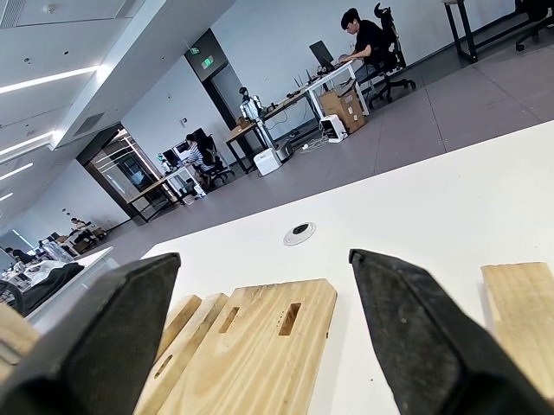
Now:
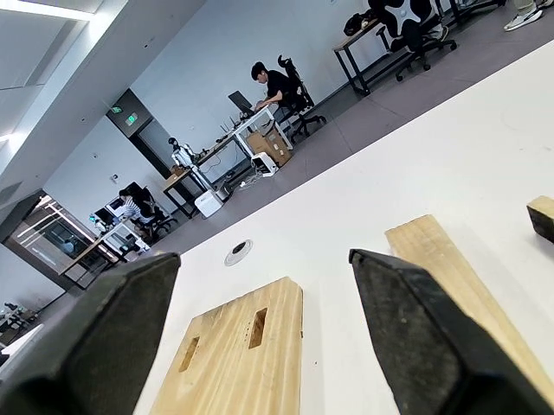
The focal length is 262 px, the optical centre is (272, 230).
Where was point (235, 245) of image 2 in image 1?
[296, 226]
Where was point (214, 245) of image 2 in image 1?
[273, 218]
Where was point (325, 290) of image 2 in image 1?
hidden
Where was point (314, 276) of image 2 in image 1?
hidden
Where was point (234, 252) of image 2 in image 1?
[294, 232]
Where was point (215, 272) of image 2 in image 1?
[273, 248]
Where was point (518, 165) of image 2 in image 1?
out of view
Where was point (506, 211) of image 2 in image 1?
out of view
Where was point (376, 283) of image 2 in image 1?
on the gripper
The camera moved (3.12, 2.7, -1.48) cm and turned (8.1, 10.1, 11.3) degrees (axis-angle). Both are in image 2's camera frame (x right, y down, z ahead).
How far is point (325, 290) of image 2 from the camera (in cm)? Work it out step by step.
In image 1: hidden, so can't triangulate
Depth by eye ≈ 24.3 cm
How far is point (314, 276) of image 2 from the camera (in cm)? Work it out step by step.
In image 1: hidden, so can't triangulate
Depth by eye ≈ 26.7 cm
